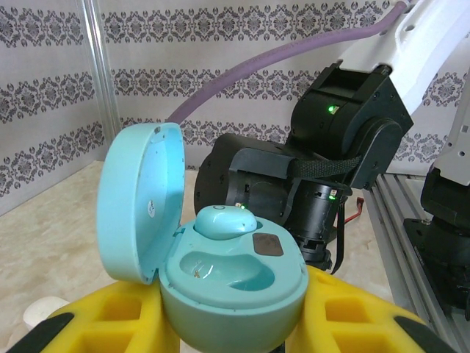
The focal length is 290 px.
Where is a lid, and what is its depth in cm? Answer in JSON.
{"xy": [129, 187], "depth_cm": 5.7}
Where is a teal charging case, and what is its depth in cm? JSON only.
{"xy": [229, 268], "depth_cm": 8.1}
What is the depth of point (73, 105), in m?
0.72
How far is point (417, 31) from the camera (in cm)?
20.6
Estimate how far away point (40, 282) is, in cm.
41.2
